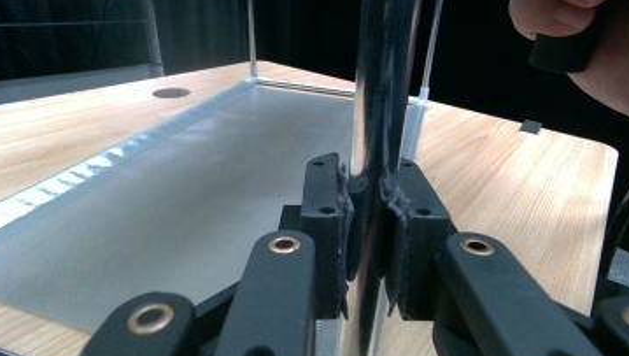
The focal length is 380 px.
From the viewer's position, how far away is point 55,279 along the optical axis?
0.218 meters

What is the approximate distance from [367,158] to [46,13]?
78.49 inches

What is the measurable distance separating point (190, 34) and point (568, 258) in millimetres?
2169

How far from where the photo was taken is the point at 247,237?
10.21 inches

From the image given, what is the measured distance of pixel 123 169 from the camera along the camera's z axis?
0.333 m

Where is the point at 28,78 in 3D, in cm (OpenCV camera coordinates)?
(-113.9, -40.0, 152.1)

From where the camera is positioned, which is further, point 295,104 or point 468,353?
point 295,104

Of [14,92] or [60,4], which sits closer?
[14,92]

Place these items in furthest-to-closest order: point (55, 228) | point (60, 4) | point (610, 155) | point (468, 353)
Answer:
point (60, 4), point (610, 155), point (55, 228), point (468, 353)

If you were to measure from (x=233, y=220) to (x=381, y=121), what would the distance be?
0.212m

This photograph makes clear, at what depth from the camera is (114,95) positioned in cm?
51.3

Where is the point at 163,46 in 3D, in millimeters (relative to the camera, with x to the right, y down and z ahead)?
(-779, -682, 1961)

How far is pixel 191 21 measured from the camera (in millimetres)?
2054

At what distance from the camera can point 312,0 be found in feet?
4.845

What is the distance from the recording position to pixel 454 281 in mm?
68

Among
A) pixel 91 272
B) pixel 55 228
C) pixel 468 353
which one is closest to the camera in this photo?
pixel 468 353

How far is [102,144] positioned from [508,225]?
37.4 centimetres

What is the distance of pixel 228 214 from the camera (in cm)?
28.1

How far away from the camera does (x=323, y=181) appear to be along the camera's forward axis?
0.093m

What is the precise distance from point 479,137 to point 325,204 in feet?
1.348

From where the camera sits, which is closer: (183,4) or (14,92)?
(14,92)

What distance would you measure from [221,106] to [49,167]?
21.1 cm

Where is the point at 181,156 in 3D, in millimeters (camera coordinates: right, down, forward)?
(-124, -20, 358)
